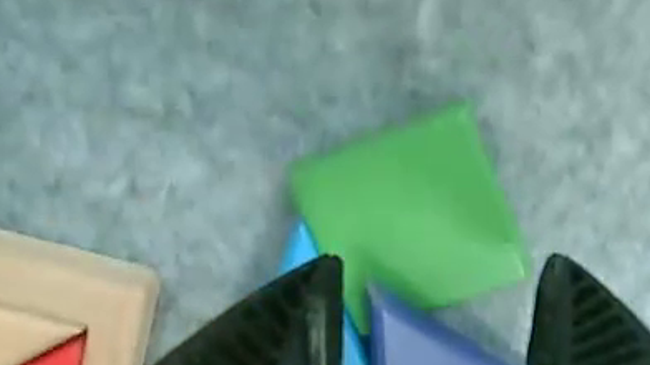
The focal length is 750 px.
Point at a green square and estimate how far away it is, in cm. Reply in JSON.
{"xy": [407, 203], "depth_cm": 13.2}
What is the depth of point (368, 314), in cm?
13.5
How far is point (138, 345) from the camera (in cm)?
14.0
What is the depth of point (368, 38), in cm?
13.3
